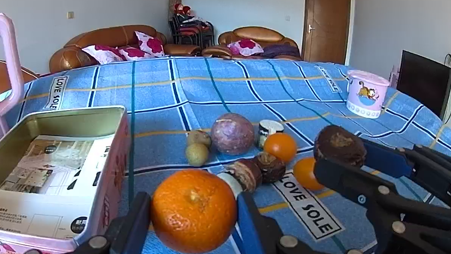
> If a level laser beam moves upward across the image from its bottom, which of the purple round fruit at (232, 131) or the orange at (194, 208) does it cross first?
the orange
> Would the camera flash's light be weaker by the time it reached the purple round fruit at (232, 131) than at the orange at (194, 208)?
yes
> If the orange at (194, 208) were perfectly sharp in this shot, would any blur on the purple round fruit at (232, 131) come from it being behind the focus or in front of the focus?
behind the focus
